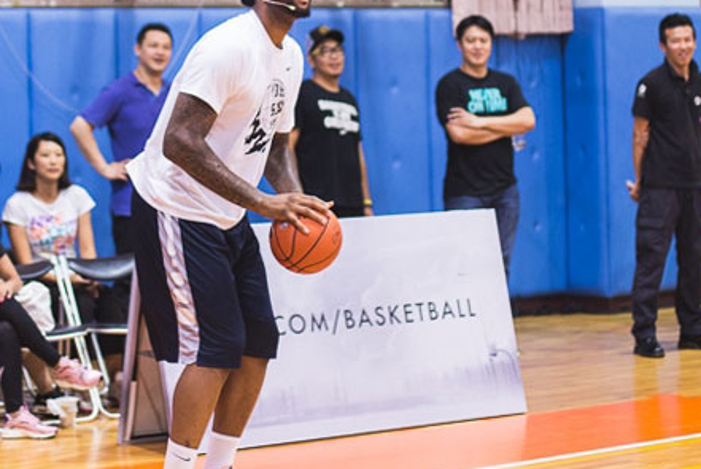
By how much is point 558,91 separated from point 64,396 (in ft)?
26.7

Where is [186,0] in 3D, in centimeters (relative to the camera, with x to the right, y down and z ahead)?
(-112, -160, 1824)

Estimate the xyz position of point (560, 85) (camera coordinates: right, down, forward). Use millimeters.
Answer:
(1640, -1168, 20814)

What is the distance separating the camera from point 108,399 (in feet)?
46.0

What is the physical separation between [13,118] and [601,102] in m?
5.28

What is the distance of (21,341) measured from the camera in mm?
12666

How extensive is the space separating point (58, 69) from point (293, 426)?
19.4ft

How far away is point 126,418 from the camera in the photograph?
11.9 meters

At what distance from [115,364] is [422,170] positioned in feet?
18.4

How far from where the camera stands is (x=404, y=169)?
764 inches

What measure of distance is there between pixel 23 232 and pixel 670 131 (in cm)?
396

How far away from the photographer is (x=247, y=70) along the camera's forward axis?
8468 millimetres

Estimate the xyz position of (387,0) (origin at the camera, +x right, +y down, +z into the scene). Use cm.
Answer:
(27, -172, 1963)

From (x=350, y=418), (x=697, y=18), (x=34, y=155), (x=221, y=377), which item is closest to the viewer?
(x=221, y=377)

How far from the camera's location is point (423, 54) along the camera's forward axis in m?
19.5

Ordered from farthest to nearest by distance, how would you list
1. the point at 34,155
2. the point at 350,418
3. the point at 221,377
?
1. the point at 34,155
2. the point at 350,418
3. the point at 221,377

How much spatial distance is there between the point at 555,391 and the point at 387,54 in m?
5.77

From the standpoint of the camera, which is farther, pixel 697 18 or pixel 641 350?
pixel 697 18

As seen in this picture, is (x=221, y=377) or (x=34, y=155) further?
(x=34, y=155)

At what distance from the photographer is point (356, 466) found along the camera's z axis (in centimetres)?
1071

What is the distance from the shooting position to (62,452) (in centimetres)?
1168

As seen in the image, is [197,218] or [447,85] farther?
[447,85]

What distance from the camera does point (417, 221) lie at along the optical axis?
12.5 metres
